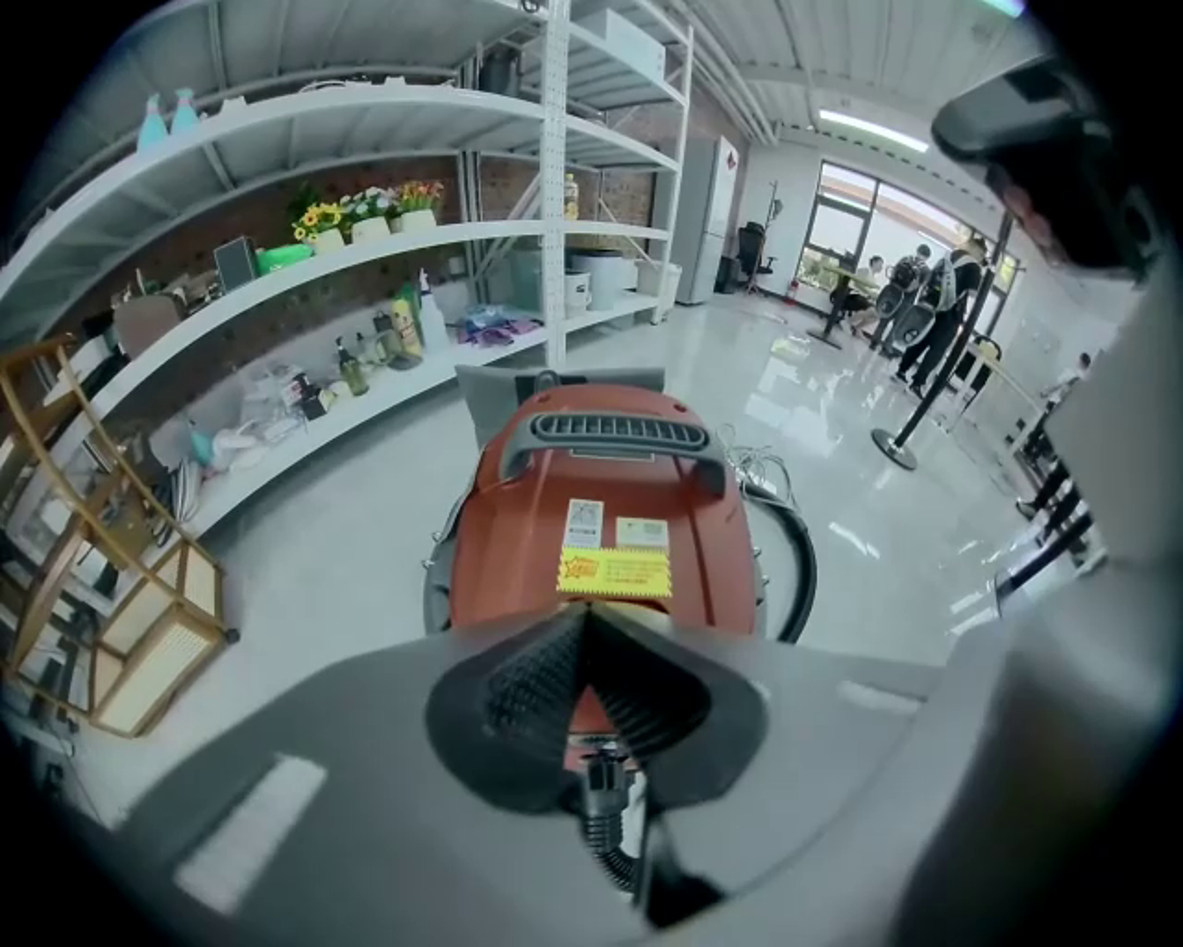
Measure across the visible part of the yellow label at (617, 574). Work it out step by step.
Real span ≈ 6.0 cm
Opposite edges: (559, 574), (670, 574)
Span in pixels = 670 − 559 = 111 px
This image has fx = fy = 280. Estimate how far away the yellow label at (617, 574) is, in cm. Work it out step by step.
Distance from the camera = focal length × real span ÷ span in pixels = 280 × 6.0 ÷ 111 = 15.1 cm
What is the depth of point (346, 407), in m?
0.657
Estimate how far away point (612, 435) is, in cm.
15.4
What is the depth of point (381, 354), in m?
0.799
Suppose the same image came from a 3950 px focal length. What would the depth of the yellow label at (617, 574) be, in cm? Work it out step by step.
Distance from the camera = focal length × real span ÷ span in pixels = 3950 × 6.0 ÷ 111 = 213.5 cm
